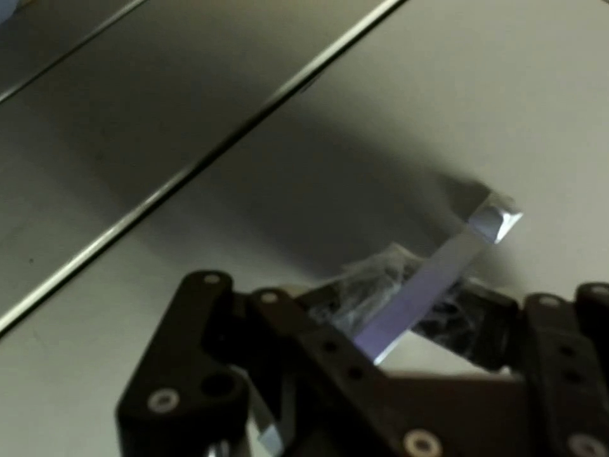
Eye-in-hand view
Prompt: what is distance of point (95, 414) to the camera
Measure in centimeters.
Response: That's 16.9 cm.

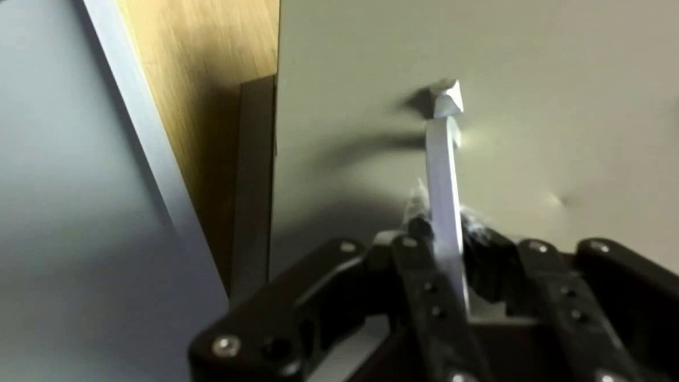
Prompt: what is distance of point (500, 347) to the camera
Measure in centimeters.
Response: That's 8.7 cm.

